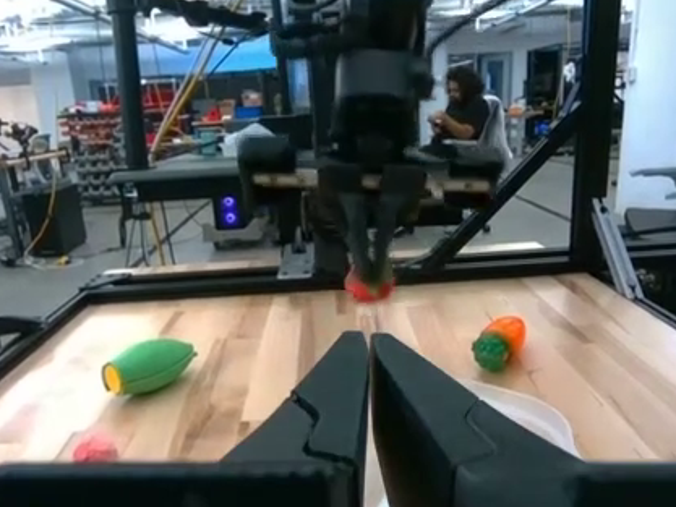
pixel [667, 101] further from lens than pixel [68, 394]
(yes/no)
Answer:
yes
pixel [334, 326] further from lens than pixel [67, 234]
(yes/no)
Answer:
no
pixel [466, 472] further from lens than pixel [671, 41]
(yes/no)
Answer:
no
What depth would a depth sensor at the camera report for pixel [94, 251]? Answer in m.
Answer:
It's roughly 3.91 m from the lens.
